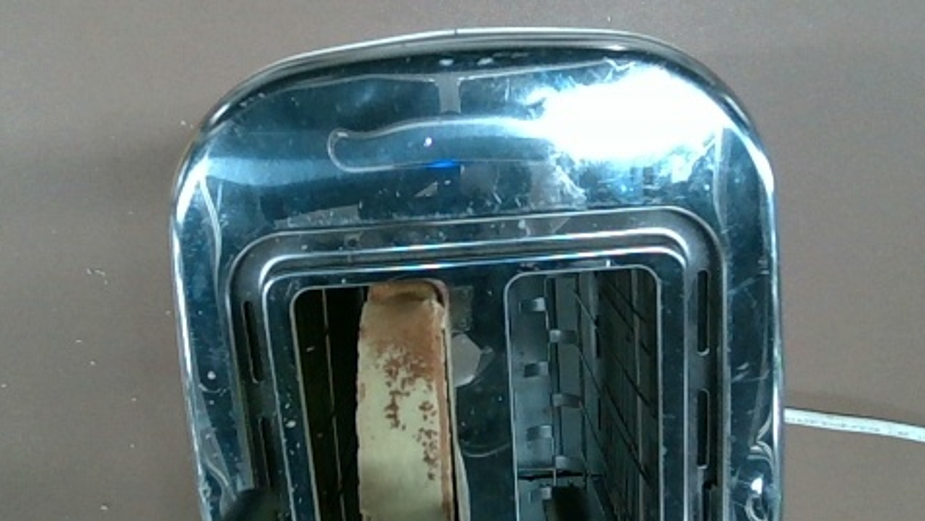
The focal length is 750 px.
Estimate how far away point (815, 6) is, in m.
0.340
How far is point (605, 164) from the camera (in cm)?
17.4
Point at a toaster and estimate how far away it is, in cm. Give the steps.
Position in the image: (574, 177)
Edges: (184, 384), (780, 357)
Size in the image = √((780 − 184)² + (384 − 357)²) = 597 px
Actual size ≈ 14.8 cm
Distance from the camera = focal length × actual size ÷ size in the image = 750 × 14.8 ÷ 597 = 18.6 cm
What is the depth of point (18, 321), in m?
0.371
